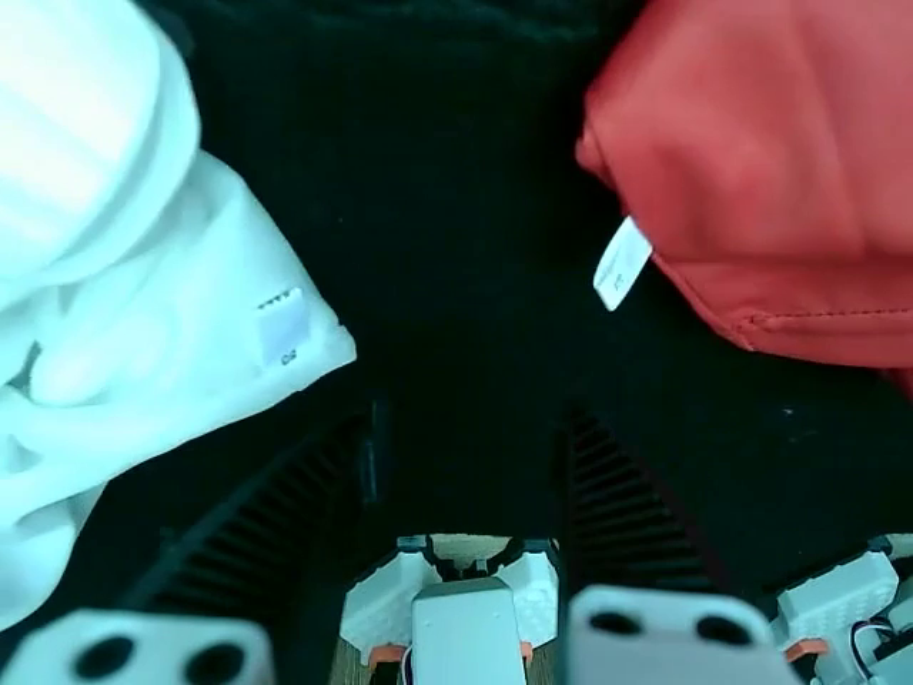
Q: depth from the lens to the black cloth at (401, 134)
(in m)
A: 0.15 m
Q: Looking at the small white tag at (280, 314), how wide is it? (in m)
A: 0.01 m
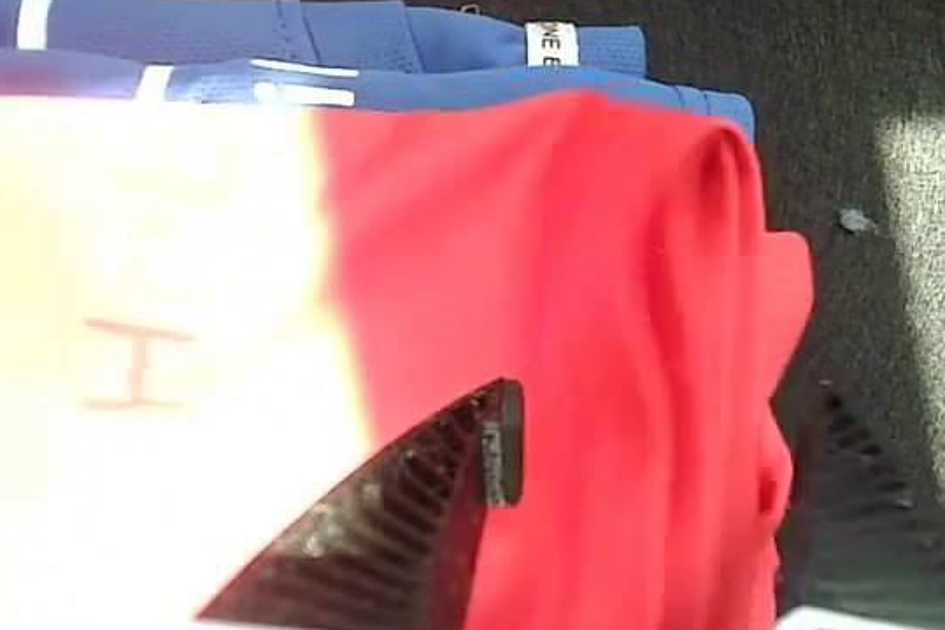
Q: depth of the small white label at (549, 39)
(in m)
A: 0.18 m
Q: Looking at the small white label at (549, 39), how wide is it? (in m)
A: 0.01 m
